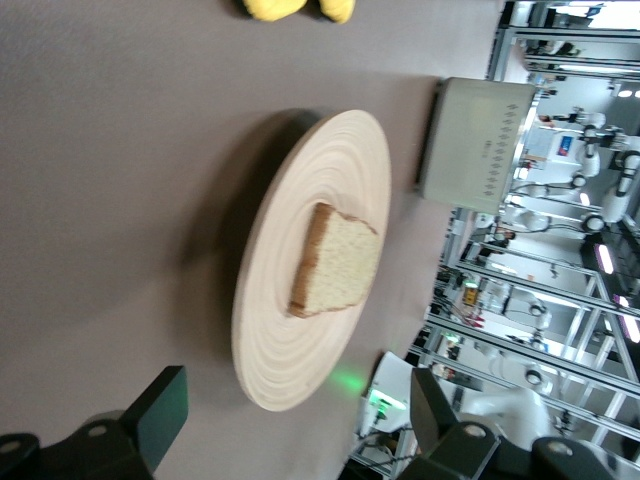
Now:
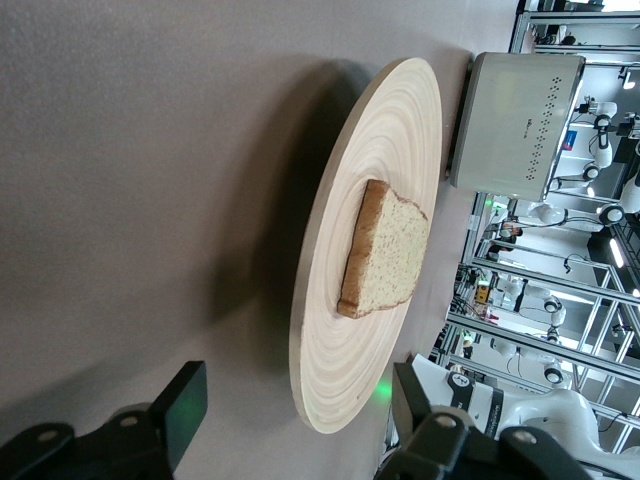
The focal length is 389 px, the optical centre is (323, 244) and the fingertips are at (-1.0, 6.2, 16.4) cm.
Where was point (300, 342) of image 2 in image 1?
[241, 335]
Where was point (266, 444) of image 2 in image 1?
[226, 420]
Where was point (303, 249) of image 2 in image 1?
[242, 265]
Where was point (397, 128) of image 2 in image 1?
[343, 160]
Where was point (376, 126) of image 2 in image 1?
[320, 161]
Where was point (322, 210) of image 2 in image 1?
[258, 235]
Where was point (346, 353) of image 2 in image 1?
[298, 347]
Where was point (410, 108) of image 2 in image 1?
[354, 144]
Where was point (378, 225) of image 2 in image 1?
[324, 241]
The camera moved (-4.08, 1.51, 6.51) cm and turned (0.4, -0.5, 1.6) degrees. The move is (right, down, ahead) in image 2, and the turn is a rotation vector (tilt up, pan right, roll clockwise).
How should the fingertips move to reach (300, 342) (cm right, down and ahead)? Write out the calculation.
Match in image 1: (241, 335)
Lens distortion: small
With the camera's turn undone = (241, 335) rotated by (-0.4, 0.5, -1.6) degrees = (247, 340)
Parallax in x = 247 − 300 = -53 px
Pixels from centre = 247 − 323 = -76 px
Depth = (focal length × move right − pixels from centre × move ahead) / parallax = (389 × (-4.08) − (-76) × 6.51) / (-53) = (-1587.12 − (-494.76)) / (-53) = -1092.36 / (-53) = 20.6 cm
Right of the camera = (x − centre x) × depth / focal length = (300 − 323) × 20.6 / 389 = -1.2 cm
Down from the camera = (y − centre y) × depth / focal length = (342 − 244) × 20.6 / 389 = 5.2 cm
Offset = (right, down, depth) − fingertips = (-1.2, 5.2, 20.6) − (-1.0, 6.2, 16.4) = (-0.2, -1.0, 4.2) cm
Would the fingertips close on that exact spot? no
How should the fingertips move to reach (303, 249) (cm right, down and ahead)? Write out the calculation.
Match in image 1: (242, 265)
Lens distortion: small
With the camera's turn undone = (242, 265) rotated by (-0.4, 0.5, -1.6) degrees = (246, 270)
Parallax in x = 246 − 303 = -57 px
Pixels from centre = 246 − 323 = -77 px
Depth = (focal length × move right − pixels from centre × move ahead) / parallax = (389 × (-4.08) − (-77) × 6.51) / (-57) = (-1587.12 − (-501.27)) / (-57) = -1085.85 / (-57) = 19.0 cm
Right of the camera = (x − centre x) × depth / focal length = (303 − 323) × 19.0 / 389 = -1.0 cm
Down from the camera = (y − centre y) × depth / focal length = (249 − 244) × 19.0 / 389 = 0.2 cm
Offset = (right, down, depth) − fingertips = (-1.0, 0.2, 19.0) − (-1.0, 6.2, 16.4) = (0.0, -6.0, 2.6) cm
Would the fingertips close on that exact spot? no
